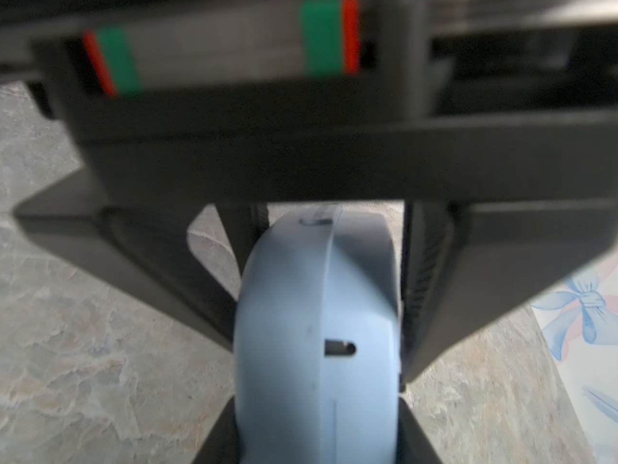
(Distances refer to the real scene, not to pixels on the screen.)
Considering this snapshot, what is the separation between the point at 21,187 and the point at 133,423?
0.110 meters

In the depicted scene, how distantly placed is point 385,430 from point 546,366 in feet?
1.893

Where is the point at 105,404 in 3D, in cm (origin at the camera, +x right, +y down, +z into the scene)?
(-8.9, 7.0, 14.7)

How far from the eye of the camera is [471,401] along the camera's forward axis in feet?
1.090

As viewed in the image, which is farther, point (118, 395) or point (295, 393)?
point (118, 395)

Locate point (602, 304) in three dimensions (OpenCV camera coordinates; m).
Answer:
(0.476, 0.109, 0.501)

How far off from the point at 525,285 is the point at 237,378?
64 mm

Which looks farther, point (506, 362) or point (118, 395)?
point (506, 362)

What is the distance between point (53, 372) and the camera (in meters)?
0.139

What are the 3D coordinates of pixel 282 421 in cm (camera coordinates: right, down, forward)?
(-0.6, 4.0, 7.4)

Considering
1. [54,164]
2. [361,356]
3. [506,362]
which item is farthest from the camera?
[506,362]

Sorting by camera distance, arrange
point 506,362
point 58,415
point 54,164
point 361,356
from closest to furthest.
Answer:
point 361,356 → point 58,415 → point 54,164 → point 506,362

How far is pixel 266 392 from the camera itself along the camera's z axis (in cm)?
7.5

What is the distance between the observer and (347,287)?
0.253 feet

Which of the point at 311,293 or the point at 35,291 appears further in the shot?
the point at 35,291

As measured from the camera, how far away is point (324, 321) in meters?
0.074

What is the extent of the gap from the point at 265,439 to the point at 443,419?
28.0 centimetres

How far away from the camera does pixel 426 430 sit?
273 mm

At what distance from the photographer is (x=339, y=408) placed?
7.3 centimetres

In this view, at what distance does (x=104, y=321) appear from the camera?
0.510 ft

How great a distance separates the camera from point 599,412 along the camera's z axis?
530 mm

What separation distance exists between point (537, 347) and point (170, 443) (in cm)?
55.3

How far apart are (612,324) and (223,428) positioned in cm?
66.5
